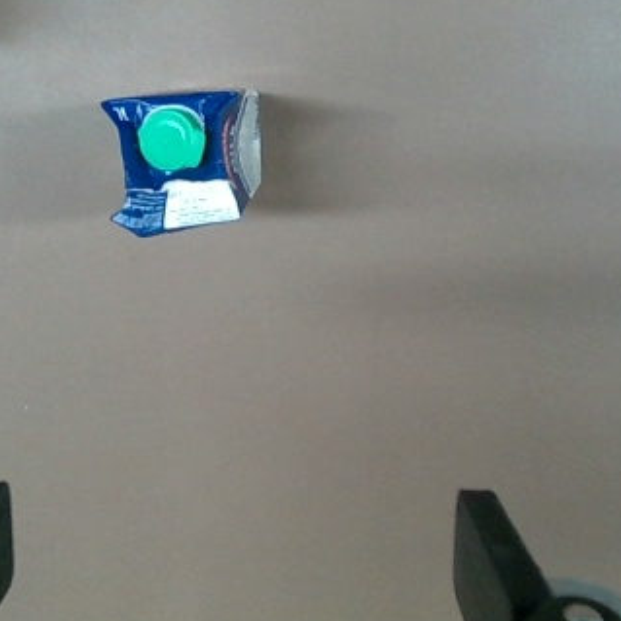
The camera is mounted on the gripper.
- How wide does the hand have to open to take the green cap? I need it in cm. Round it.
- Roughly 3 centimeters.
